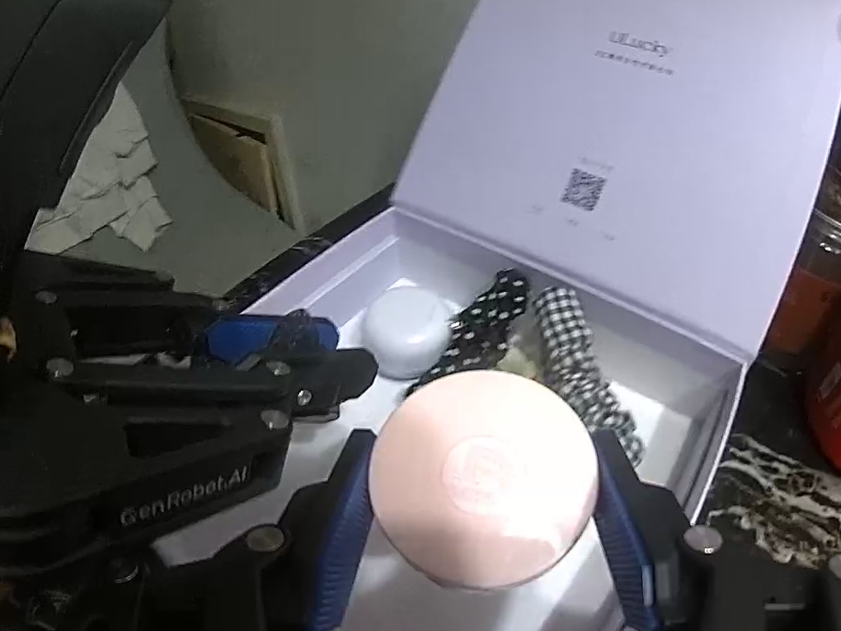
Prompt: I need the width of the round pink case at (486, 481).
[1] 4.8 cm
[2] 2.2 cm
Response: 1

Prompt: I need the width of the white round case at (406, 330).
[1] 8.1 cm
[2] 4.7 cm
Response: 2

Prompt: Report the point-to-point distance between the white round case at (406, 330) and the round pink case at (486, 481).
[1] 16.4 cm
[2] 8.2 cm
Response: 1

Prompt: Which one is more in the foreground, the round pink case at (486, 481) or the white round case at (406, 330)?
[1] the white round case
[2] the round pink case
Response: 2

